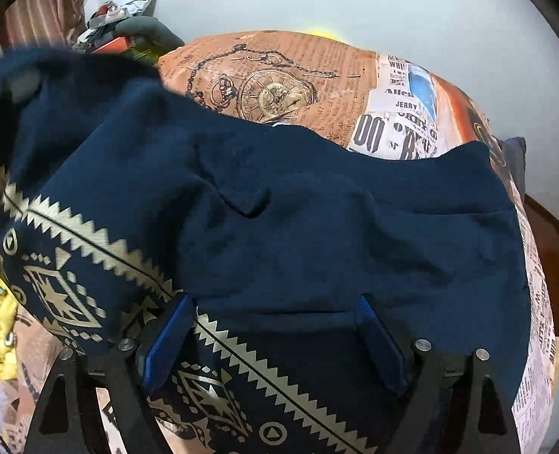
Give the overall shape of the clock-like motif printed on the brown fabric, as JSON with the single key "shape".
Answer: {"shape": "round"}
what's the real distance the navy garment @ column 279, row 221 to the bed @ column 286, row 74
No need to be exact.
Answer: They're about 34 cm apart.
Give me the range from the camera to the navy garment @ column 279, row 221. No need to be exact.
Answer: Roughly 12 cm from the viewpoint.
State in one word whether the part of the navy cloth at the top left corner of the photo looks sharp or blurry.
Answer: Blurry
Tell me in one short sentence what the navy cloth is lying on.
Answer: The navy cloth is lying on a colourful printed cover.
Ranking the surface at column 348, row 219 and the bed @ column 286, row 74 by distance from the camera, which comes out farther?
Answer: The bed @ column 286, row 74 lies farther out.
